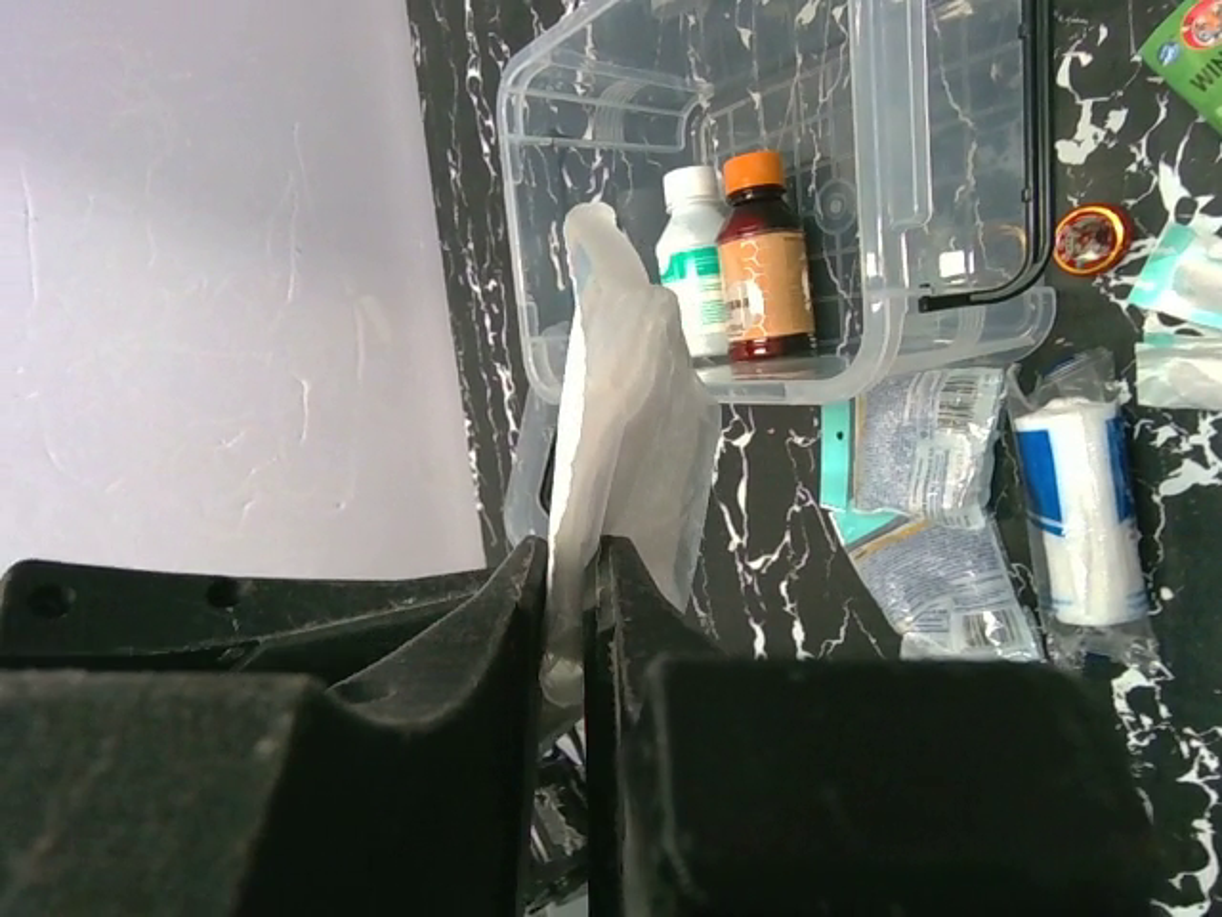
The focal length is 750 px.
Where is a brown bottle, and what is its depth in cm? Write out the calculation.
Pixel: (764, 258)
Edges: (752, 149), (773, 358)
Size in pixels = √((773 − 752)² + (358 − 149)²) = 210 px
Physical size ≈ 10.1 cm
Distance = focal length × physical size ÷ size in pixels = 750 × 10.1 ÷ 210 = 36.1 cm
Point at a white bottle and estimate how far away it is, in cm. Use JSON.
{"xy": [692, 258], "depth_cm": 39.0}
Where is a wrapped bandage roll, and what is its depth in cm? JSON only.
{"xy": [1079, 488], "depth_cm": 26.7}
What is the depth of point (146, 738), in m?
0.031
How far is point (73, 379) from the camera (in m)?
0.594
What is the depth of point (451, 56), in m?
0.650
